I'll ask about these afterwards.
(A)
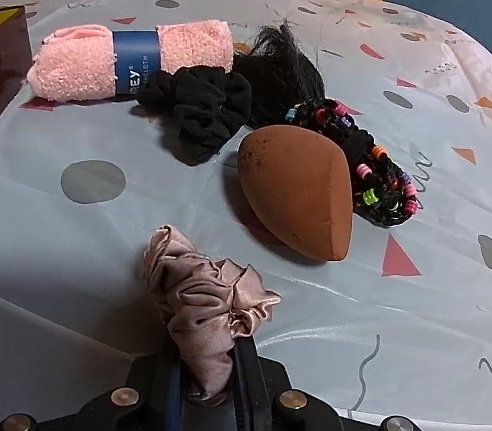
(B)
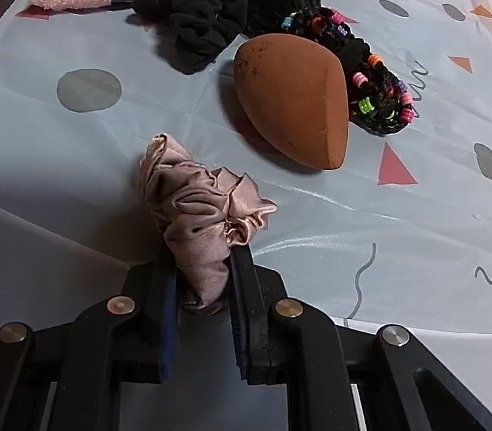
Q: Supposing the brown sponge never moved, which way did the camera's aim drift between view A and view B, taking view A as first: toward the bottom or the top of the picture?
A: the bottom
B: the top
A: A
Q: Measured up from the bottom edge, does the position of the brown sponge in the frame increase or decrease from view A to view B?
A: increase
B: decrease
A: A
